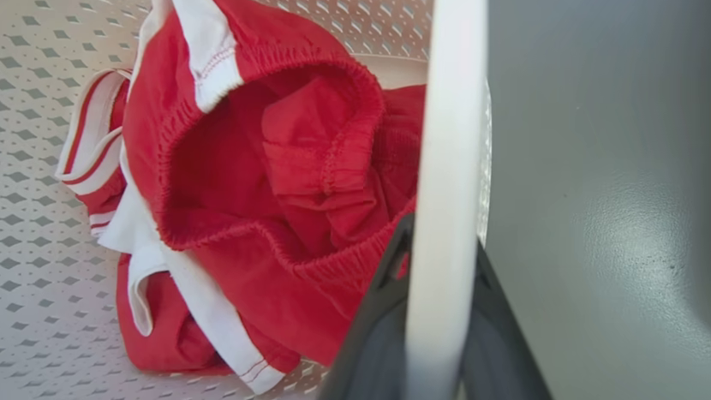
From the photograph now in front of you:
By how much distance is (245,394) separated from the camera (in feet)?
0.684

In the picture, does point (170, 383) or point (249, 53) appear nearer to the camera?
point (249, 53)

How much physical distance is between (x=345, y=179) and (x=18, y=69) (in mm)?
201

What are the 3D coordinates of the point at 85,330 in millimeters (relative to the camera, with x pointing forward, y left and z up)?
(257, 150, -73)

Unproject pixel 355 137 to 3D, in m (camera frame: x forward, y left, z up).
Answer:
(0.182, 0.000, 0.027)

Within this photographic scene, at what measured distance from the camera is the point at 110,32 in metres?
0.257

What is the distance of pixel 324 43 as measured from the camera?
0.565 feet

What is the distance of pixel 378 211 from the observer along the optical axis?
19.0 centimetres

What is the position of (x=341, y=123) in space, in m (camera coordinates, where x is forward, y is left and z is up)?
(0.185, 0.005, 0.033)

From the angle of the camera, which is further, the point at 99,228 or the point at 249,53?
the point at 99,228

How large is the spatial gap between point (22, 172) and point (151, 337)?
125 millimetres

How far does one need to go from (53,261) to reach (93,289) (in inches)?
1.08

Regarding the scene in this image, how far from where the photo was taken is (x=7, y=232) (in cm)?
25.8

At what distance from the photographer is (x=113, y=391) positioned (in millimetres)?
210

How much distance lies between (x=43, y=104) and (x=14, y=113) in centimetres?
1.4

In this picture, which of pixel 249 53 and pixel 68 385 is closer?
pixel 249 53

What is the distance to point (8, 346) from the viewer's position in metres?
0.233

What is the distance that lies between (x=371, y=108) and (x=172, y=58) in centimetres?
7.9

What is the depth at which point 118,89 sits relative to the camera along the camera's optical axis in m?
0.273

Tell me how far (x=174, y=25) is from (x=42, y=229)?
171mm

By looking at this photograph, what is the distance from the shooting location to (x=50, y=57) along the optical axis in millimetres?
256
